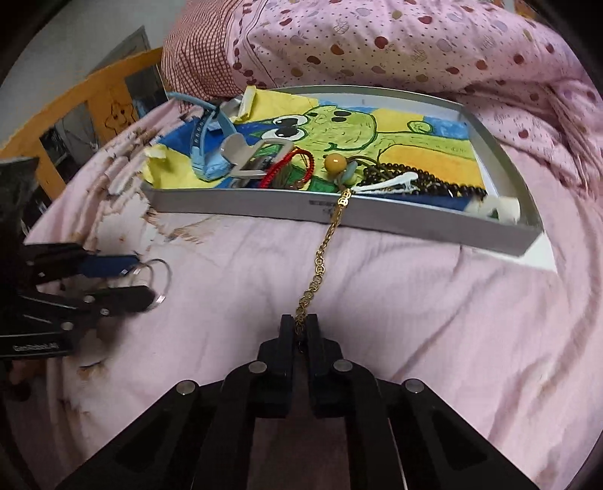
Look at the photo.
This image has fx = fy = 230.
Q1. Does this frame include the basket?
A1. No.

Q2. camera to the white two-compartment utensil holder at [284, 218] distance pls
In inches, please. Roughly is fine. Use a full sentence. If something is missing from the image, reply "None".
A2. None

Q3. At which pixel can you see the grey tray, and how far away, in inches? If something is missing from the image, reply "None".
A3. [414, 218], 5 in

